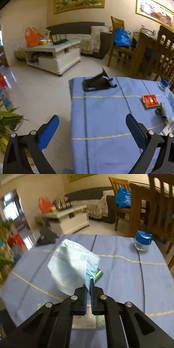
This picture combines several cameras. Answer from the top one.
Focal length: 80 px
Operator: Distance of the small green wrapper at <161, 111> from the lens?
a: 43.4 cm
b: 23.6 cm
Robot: b
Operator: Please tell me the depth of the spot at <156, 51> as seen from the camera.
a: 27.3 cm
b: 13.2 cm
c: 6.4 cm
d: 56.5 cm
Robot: d
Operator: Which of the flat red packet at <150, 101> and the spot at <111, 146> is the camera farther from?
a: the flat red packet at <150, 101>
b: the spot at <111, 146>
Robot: a
